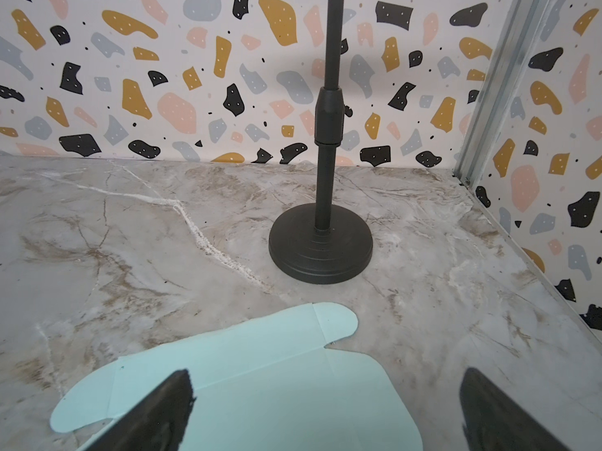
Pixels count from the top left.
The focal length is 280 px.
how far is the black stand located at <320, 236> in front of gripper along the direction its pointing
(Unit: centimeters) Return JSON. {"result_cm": 19.2}
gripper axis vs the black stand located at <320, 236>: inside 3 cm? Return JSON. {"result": false}
